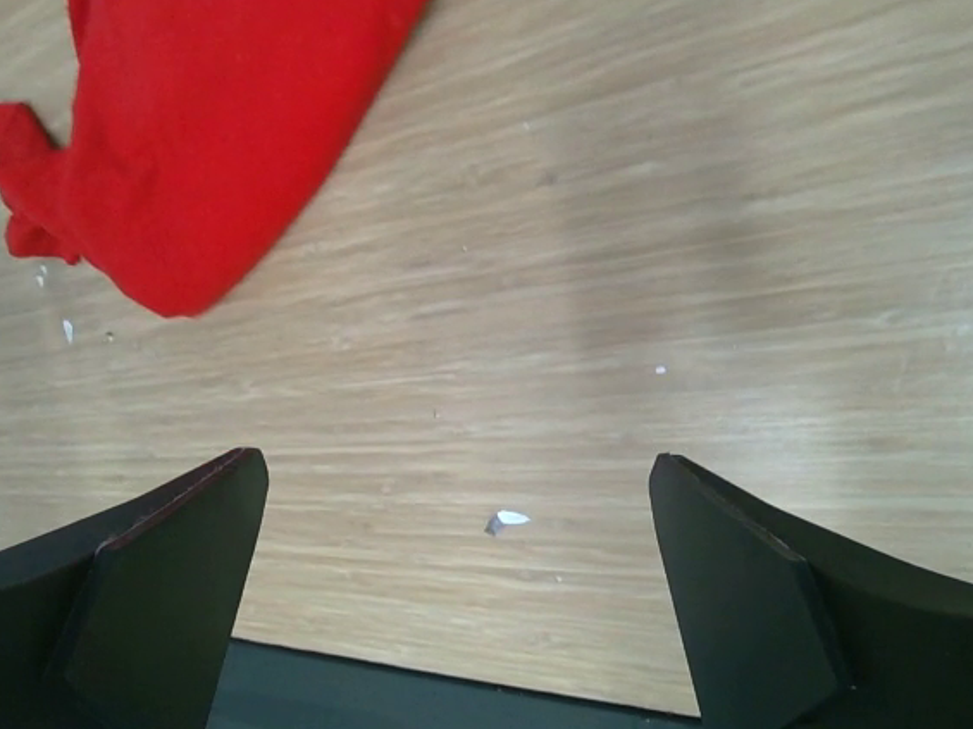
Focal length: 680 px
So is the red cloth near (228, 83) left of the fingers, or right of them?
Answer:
left
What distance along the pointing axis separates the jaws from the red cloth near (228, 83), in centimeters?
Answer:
22.8
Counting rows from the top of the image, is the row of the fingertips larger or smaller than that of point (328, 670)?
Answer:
smaller
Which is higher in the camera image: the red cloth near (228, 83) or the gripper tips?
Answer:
the red cloth near (228, 83)
